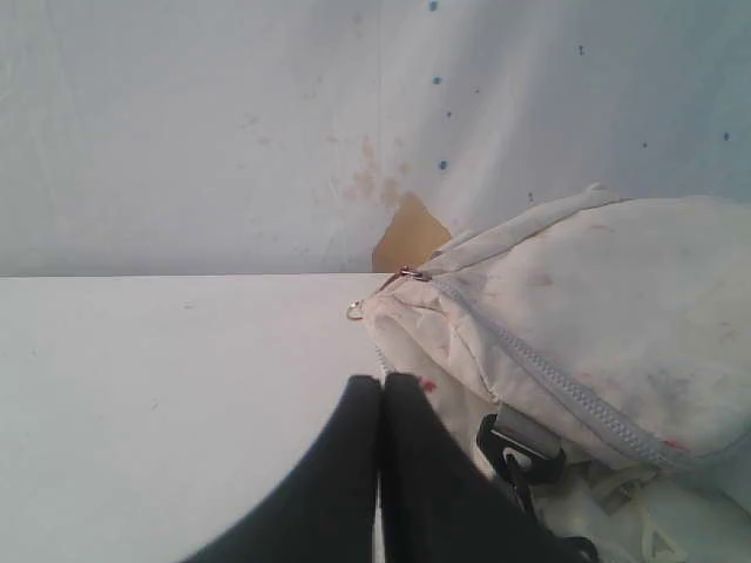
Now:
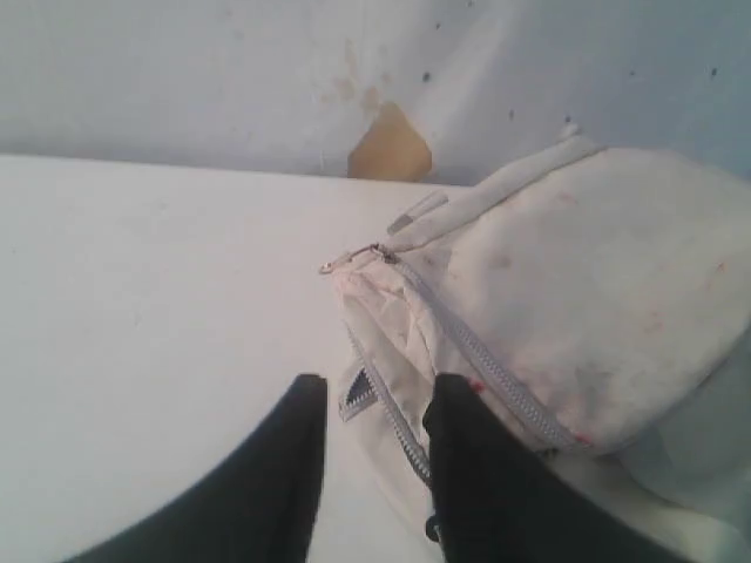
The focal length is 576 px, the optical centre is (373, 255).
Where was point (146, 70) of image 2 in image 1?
[176, 181]
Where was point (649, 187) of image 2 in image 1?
[686, 218]
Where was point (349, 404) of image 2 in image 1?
hidden
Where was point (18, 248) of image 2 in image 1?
[39, 346]
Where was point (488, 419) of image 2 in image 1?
on the gripper
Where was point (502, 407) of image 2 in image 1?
[569, 415]
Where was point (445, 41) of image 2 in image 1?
[457, 130]
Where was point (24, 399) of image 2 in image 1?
[26, 482]
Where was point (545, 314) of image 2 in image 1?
[600, 326]
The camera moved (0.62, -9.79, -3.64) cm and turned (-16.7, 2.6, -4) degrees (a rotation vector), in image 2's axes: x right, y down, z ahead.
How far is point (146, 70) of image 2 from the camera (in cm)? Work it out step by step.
In image 1: (176, 181)
Lens distortion: small
Corrected for the turn = (176, 181) rotated by (16.7, -2.6, 4) degrees = (139, -21)
Disparity in y = -21 - 70 = -91 px
Pixels from centre = -21 - 255 = -276 px
Depth = (focal length * move down - pixels from centre * move ahead) / disparity = (576 * (-9.79) - (-276) * (-3.64)) / (-91) = (-5639.04 - 1004.64) / (-91) = -6643.68 / (-91) = 73.0 cm
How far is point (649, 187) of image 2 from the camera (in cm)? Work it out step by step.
In image 1: (686, 218)
Lens distortion: small
Corrected for the turn = (686, 218) rotated by (16.7, -2.6, 4) degrees = (677, 67)
Disparity in y = 67 - 187 = -120 px
Pixels from centre = 67 - 255 = -188 px
Depth = (focal length * move down - pixels from centre * move ahead) / disparity = (576 * (-9.79) - (-188) * (-3.64)) / (-120) = (-5639.04 - 684.32) / (-120) = -6323.36 / (-120) = 52.7 cm
